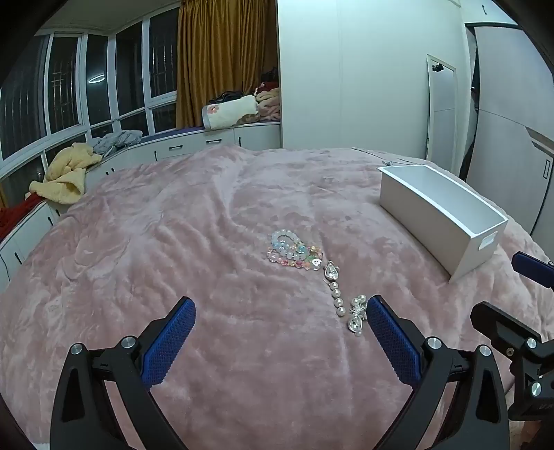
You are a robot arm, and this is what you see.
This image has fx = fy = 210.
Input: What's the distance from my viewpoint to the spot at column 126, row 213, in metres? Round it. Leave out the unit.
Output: 0.47
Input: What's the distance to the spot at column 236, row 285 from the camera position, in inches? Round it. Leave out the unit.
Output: 11
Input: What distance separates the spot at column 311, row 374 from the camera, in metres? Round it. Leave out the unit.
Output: 0.18
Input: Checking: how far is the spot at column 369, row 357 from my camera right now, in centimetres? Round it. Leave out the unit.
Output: 20
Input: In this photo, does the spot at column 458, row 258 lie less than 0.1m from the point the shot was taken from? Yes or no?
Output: No
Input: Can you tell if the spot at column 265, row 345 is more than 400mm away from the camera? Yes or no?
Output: No
